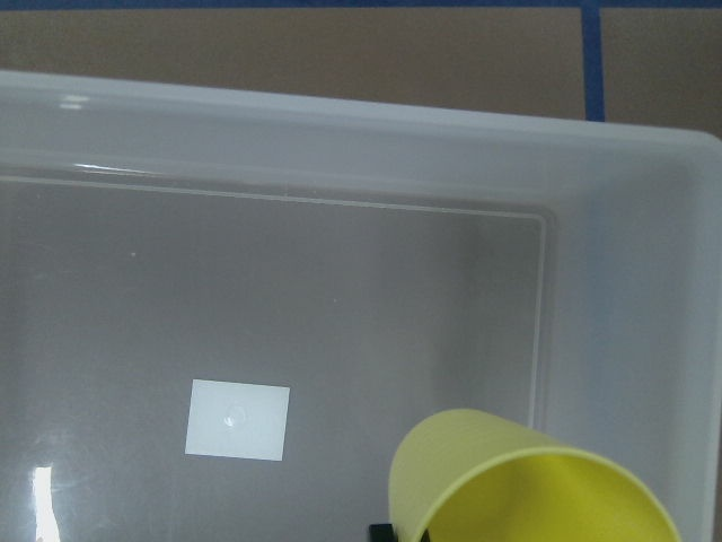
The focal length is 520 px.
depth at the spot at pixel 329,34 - 24.9 centimeters
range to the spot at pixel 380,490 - 25.3 centimeters
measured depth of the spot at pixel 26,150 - 23.4 centimeters
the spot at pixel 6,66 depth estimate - 23.6 centimeters
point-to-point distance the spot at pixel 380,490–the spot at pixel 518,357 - 9.3 centimeters
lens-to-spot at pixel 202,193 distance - 24.4 centimeters
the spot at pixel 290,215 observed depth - 24.8 centimeters
